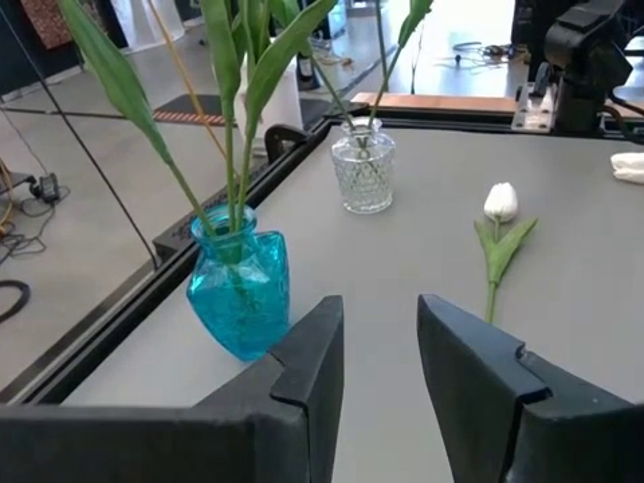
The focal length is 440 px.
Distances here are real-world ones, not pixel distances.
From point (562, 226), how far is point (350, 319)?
244 mm

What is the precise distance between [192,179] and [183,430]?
8.775ft

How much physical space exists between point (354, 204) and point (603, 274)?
259mm

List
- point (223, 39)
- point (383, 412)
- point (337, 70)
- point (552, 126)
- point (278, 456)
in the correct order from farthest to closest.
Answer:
point (337, 70)
point (552, 126)
point (383, 412)
point (223, 39)
point (278, 456)

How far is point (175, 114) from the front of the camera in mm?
3505

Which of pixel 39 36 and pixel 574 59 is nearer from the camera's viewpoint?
pixel 574 59

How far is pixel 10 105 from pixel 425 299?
5157 millimetres

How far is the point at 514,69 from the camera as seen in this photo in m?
3.232

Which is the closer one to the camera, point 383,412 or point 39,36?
point 383,412

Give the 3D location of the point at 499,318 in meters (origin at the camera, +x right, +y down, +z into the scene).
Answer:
(0.149, 0.065, 0.358)

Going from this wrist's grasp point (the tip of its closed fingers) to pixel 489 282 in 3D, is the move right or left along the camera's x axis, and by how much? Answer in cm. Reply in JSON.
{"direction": "right", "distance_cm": 13.9}

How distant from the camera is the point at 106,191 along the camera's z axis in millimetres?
2619

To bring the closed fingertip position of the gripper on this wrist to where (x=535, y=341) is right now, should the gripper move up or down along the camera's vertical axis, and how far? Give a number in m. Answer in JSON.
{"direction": "down", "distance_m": 0.059}

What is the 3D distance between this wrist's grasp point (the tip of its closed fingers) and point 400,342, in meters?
0.258

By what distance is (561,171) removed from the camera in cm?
51.5

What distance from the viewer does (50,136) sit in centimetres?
348.8

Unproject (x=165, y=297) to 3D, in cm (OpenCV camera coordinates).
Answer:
(-15.7, 5.6, 44.2)

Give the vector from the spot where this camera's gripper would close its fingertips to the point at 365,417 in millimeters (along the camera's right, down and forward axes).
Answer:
(17, 105, 198)

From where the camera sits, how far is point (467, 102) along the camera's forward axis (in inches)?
27.72

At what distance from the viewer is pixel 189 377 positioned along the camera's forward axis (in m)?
0.360

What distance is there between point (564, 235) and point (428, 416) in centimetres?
24.6

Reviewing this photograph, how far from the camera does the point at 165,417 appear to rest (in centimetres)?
3.6

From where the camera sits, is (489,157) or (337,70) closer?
(489,157)

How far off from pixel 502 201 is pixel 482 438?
42.0 cm

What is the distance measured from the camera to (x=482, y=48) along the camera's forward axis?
356.9cm

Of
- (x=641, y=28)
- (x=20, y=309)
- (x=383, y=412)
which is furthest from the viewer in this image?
(x=20, y=309)

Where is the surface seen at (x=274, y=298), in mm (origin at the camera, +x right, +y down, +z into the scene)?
(-34, 41, 317)
